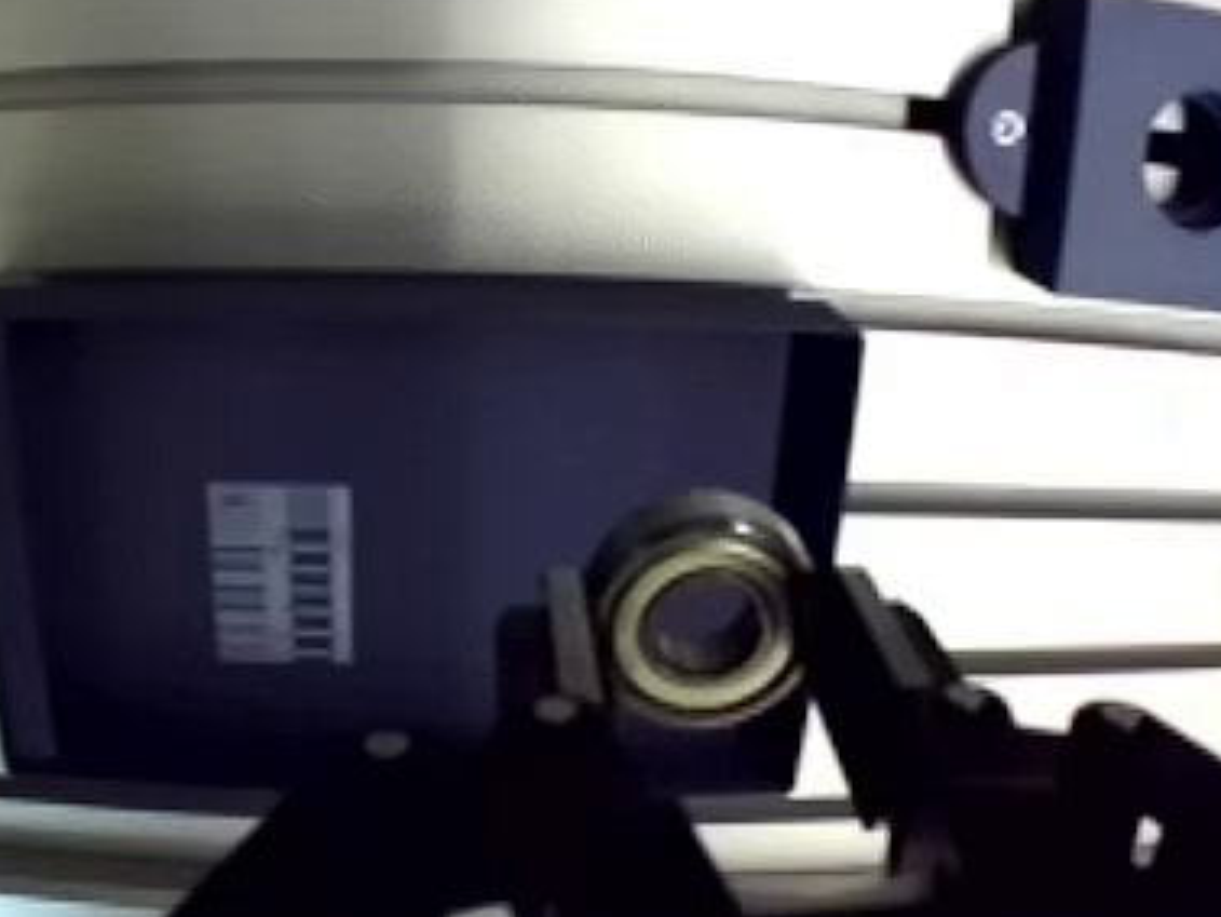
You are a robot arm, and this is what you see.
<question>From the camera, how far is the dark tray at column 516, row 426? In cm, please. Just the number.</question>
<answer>30.0</answer>
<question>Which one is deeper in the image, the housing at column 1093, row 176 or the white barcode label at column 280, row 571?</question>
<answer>white barcode label</answer>
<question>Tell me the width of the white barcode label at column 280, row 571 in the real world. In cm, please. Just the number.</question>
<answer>3.6</answer>
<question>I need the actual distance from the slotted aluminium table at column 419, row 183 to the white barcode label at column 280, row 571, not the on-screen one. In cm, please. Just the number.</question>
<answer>10.4</answer>
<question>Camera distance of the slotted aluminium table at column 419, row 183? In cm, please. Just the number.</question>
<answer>28.4</answer>
